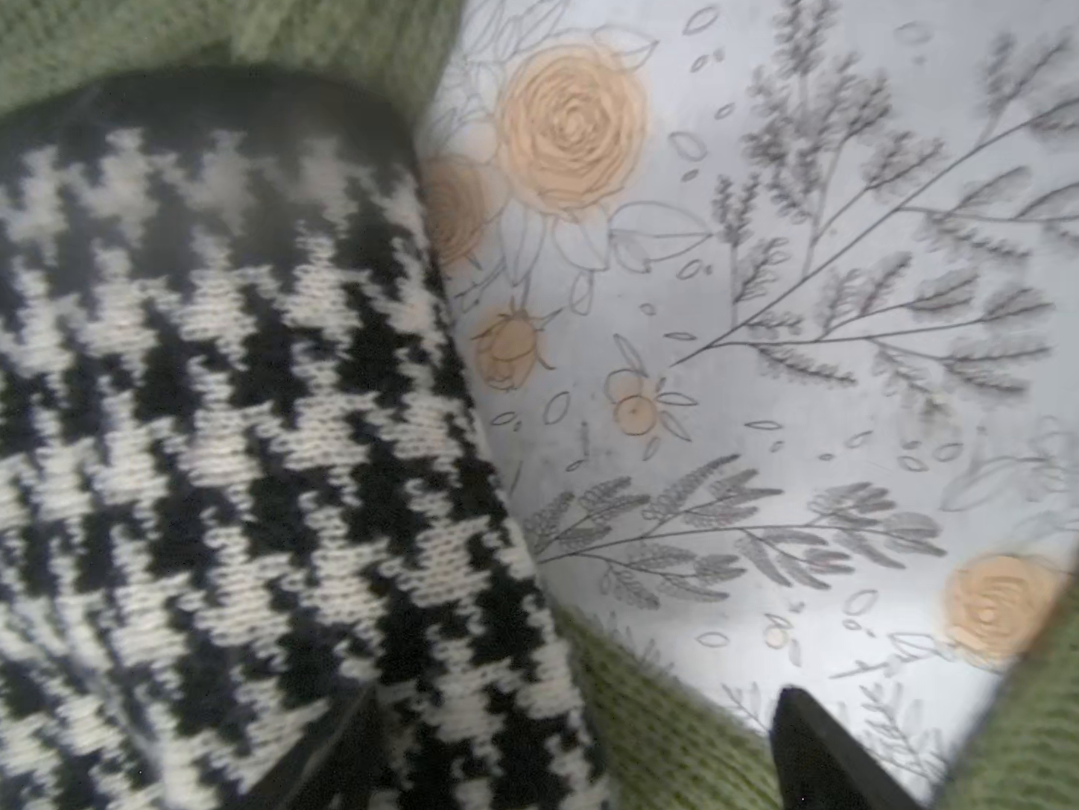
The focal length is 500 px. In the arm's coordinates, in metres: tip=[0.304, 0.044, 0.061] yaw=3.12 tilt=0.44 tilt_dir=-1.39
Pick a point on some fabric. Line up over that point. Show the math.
Fabric: at (191, 525)
Where the gripper would land: (593, 617)
Gap right in the picture ≈ -0.076 m
Gap up in the picture ≈ 0.032 m
Picture right, in the arm's axes = (cos(yaw), sin(yaw)) = (cos(3.12), sin(3.12)) = (-1.000, 0.022)
Picture up, in the arm's axes = (-sin(yaw), cos(yaw)) = (-0.022, -1.000)
Move = gap right × picture right + gap up × picture up = -0.076 × (-1.000, 0.022) + 0.032 × (-0.022, -1.000) = (0.075, -0.034) m
Target = tip + move = (0.304, 0.044) + (0.075, -0.034) = (0.379, 0.010) m
Distance to move = √(0.075² + (-0.034)²) = 0.082 m
Lined up to begin with (within 0.02 m)? 0.082 ≥ 0.02, so no
